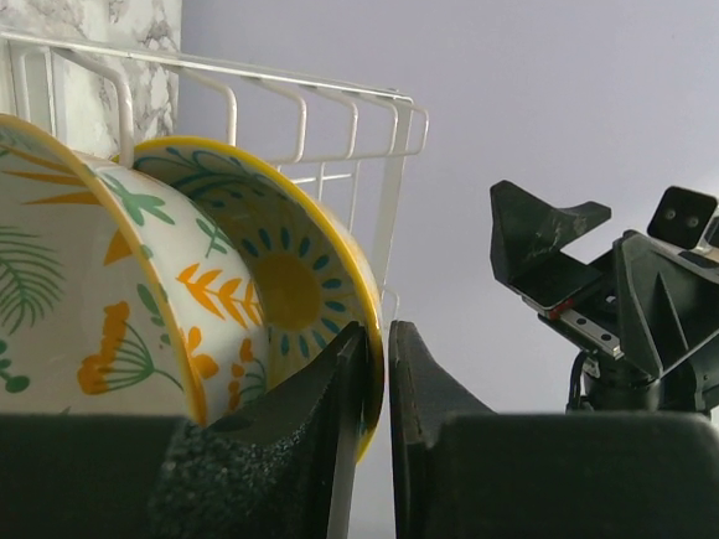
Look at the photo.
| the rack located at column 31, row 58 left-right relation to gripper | Left. |
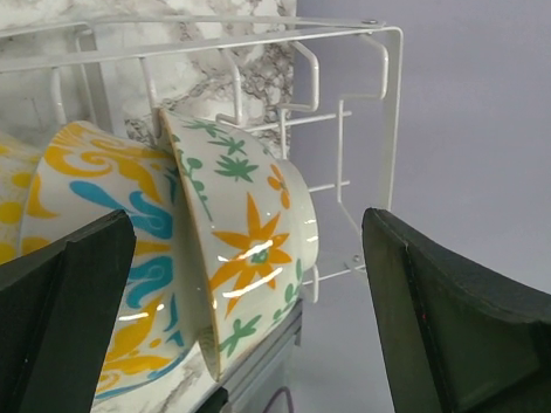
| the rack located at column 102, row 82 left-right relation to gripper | Left. |
